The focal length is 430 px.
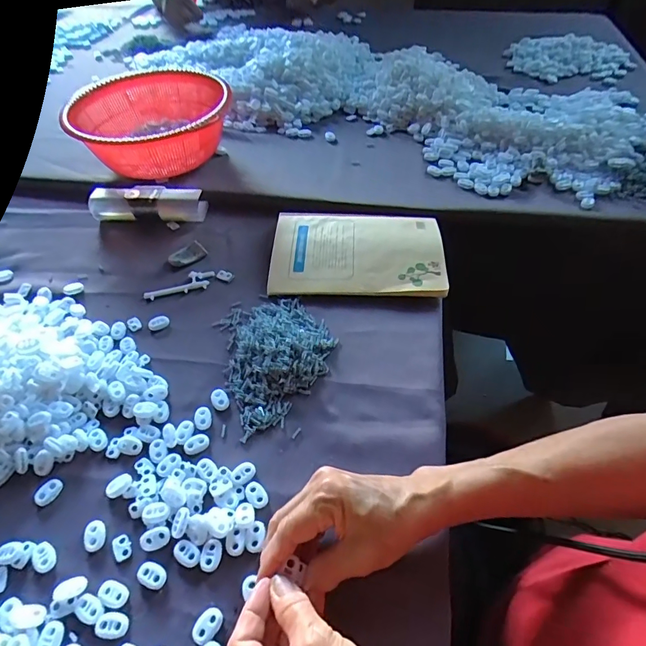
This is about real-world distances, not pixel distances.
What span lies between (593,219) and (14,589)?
0.711 meters

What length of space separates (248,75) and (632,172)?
65.8 cm

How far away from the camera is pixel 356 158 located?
2.219 ft

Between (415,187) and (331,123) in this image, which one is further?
(331,123)

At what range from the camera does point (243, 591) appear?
0.317 meters

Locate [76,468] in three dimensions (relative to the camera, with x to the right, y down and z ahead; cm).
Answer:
(-22.1, 13.1, 38.7)

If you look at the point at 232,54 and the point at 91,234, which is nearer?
the point at 91,234

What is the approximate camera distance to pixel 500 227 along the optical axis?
57.9cm

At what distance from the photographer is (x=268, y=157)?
69.5 centimetres

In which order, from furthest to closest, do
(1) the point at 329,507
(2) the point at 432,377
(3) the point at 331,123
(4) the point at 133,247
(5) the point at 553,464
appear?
(3) the point at 331,123 > (4) the point at 133,247 > (2) the point at 432,377 > (5) the point at 553,464 > (1) the point at 329,507

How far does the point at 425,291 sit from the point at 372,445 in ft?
0.632

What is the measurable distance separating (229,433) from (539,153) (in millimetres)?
594

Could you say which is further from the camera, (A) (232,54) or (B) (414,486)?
(A) (232,54)

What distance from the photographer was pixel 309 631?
0.775 feet

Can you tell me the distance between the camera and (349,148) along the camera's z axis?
27.91 inches

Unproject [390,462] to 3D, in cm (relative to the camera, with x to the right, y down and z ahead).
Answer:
(6.1, 12.5, 38.6)

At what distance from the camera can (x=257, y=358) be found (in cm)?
43.1

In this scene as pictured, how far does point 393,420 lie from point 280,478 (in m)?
0.116

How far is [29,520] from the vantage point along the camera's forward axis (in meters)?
0.359

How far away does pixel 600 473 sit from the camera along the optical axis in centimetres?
30.4

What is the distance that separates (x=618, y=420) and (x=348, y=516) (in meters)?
0.223

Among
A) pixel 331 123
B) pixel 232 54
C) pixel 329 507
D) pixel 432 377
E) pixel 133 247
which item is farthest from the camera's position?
pixel 232 54

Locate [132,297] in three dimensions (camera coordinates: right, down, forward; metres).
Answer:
(-0.232, -0.030, 0.524)
